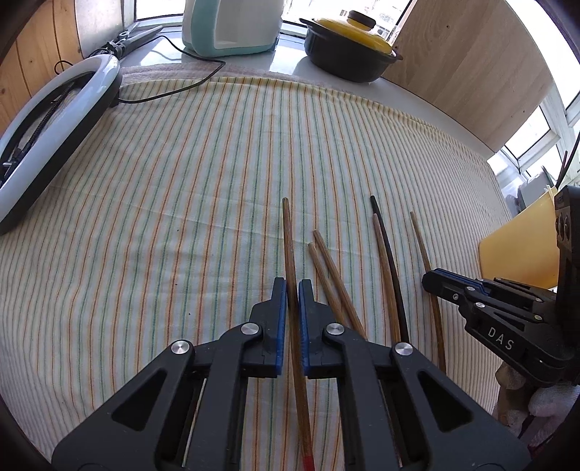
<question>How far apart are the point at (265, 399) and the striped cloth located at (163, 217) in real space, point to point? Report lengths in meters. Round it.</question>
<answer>approx. 0.13 m</answer>
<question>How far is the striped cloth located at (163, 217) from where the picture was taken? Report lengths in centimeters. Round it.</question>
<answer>approx. 13 cm</answer>
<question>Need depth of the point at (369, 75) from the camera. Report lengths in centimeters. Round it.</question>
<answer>approx. 30 cm</answer>
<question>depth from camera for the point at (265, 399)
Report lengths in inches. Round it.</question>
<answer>approx. 4 in</answer>
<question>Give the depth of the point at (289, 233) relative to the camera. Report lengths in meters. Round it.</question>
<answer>approx. 0.15 m</answer>
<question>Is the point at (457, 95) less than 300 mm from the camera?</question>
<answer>no</answer>
